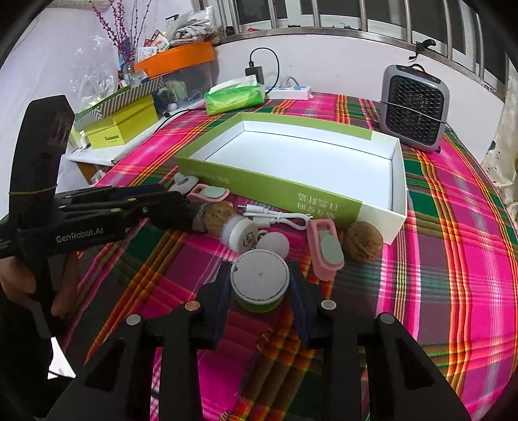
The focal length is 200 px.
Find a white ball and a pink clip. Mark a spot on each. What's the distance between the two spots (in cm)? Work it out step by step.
White ball: at (275, 243), depth: about 14.4 cm
Pink clip: at (326, 248), depth: about 12.7 cm
Difference in the image plane: about 3.2 cm
Depth difference = 14.4 - 12.7 = 1.7 cm
Distance = sqrt(difference in the image plane^2 + depth difference^2) = sqrt(3.2^2 + 1.7^2) = 3.6 cm
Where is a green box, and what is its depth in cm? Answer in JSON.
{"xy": [259, 185], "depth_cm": 17.3}
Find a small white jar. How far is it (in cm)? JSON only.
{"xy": [242, 235], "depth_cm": 14.0}
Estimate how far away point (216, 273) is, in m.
0.149
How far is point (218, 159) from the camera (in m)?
0.258
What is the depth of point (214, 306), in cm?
7.9
